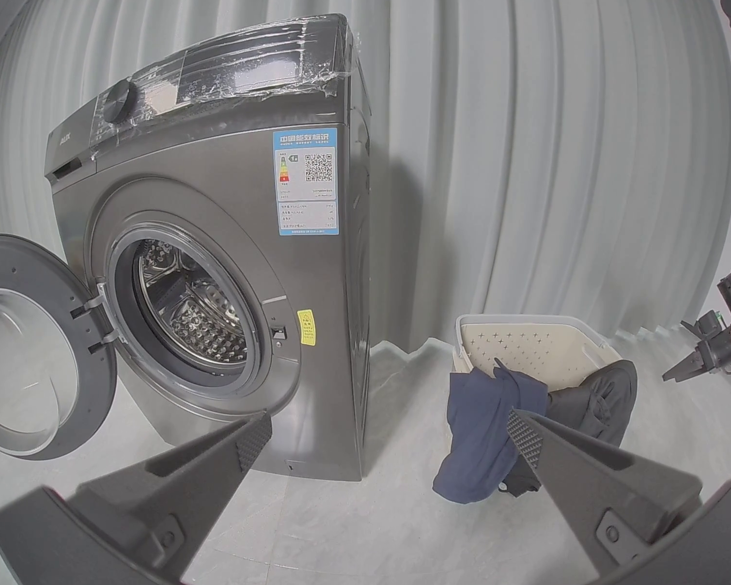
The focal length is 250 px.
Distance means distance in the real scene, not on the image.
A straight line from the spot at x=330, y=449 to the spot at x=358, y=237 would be 40.9 centimeters long.
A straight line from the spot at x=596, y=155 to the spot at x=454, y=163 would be 53.4 centimeters long.
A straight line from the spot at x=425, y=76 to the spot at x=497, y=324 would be 71.7 centimeters long.
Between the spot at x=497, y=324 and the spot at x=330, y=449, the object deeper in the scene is the spot at x=497, y=324.
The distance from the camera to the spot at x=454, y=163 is 74.3 centimeters.
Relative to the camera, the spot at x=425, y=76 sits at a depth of 56.0 centimeters.
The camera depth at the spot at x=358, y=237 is 35.6 centimeters.
